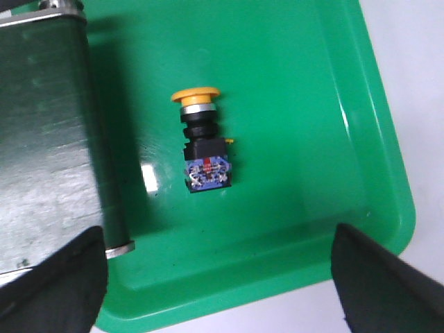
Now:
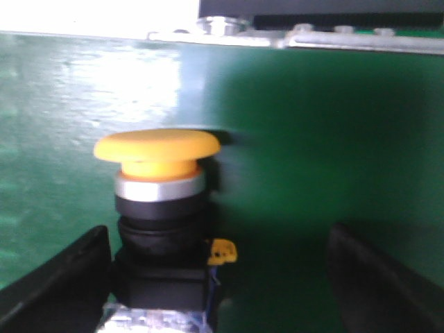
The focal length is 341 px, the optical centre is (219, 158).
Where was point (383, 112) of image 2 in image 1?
[13, 55]
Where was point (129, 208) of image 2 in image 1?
moved
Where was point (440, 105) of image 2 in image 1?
[44, 43]
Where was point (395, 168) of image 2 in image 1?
[32, 84]
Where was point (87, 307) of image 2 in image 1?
on the gripper
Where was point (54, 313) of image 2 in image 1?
on the gripper
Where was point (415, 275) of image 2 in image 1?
on the gripper
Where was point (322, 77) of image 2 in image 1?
out of view
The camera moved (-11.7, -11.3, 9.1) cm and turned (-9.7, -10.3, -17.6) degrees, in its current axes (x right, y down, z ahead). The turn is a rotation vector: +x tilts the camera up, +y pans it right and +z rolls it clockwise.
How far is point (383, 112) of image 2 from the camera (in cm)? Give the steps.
Same point in image 1: (13, 55)
Lens distortion: small
Corrected for the turn = (13, 55) rotated by (9.7, 10.3, 17.6) degrees = (124, -50)
Disparity in x = 124 - 383 = -259 px
Pixels from centre = 124 - 219 = -95 px
Depth = (focal length × move right - pixels from centre × move ahead) / disparity = (341 × (-11.7) - (-95) × 9.1) / (-259) = (-3989.7 - (-864.5)) / (-259) = -3125.2 / (-259) = 12.1 cm
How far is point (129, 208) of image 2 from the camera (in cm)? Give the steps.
Same point in image 1: it moved, so can't triangulate
Depth by eye ≈ 10.4 cm
